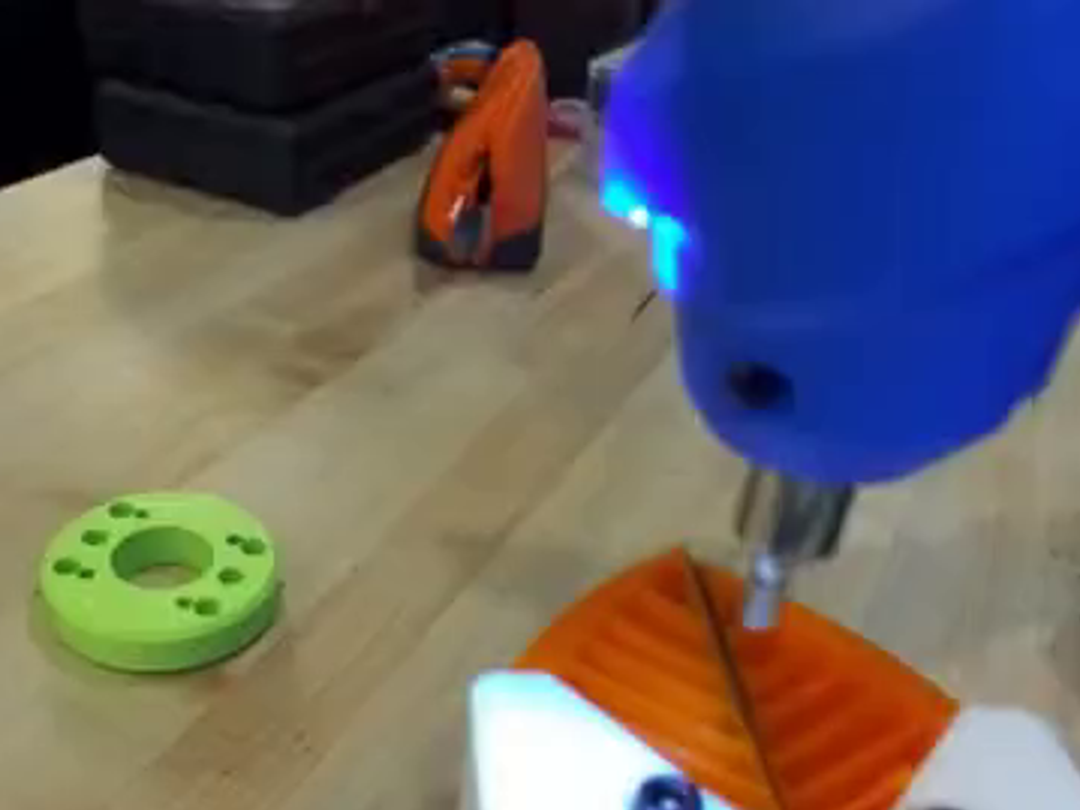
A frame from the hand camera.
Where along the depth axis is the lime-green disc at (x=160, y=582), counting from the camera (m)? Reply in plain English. The distance from the camera to the lime-green disc at (x=160, y=582) is 0.430 metres.
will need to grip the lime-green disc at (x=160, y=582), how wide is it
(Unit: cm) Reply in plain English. In reality, the lime-green disc at (x=160, y=582) is 8.6 centimetres wide.
